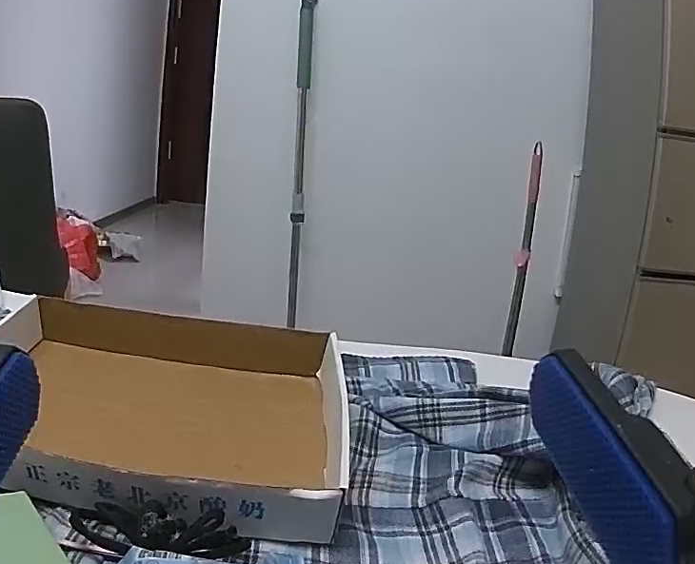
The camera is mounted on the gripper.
Prompt: Which is closest to the camera between the surface at (195,295) and the surface at (8,211)?
Response: Looking at the surface at (195,295) and the surface at (8,211), the camera sits closer to the surface at (8,211).

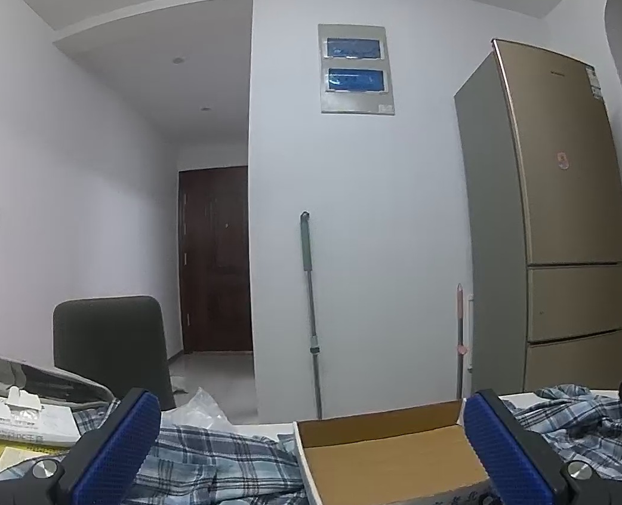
Prompt: Which is closest to the camera between the surface at (313,218) and the surface at (126,105)?
Response: Looking at the surface at (313,218) and the surface at (126,105), the camera sits closer to the surface at (313,218).

